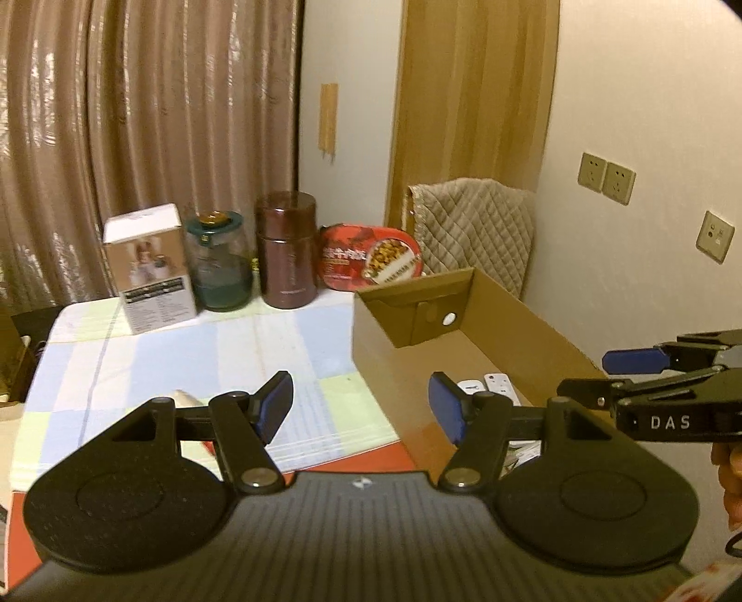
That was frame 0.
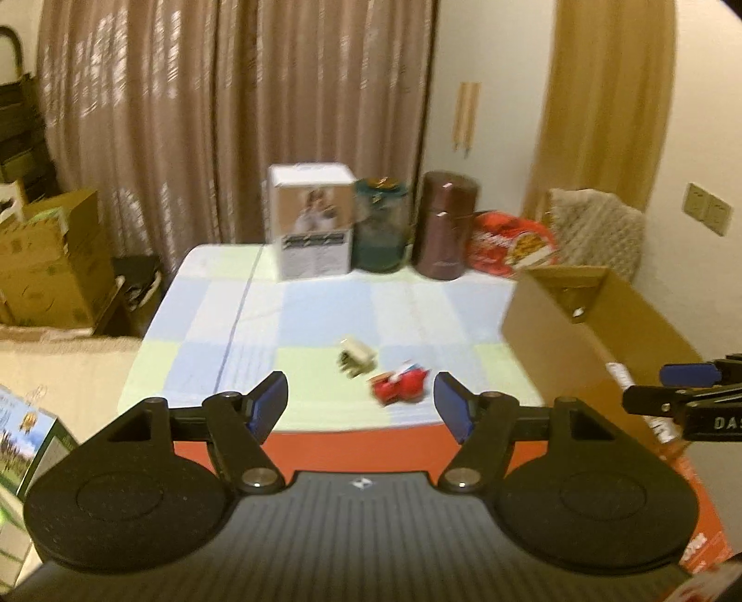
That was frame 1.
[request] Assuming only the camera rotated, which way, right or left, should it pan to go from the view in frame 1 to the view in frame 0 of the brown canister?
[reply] right
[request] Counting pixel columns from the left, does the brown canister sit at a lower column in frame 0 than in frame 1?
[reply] yes
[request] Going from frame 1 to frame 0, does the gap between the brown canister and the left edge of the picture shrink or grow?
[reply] shrink
